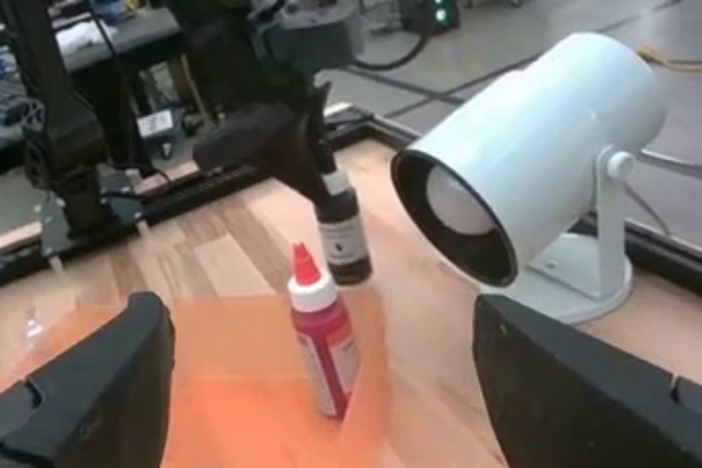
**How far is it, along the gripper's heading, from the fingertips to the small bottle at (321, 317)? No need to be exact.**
about 10 inches

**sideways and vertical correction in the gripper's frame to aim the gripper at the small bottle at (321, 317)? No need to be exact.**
1 inch to the right / 6 inches down

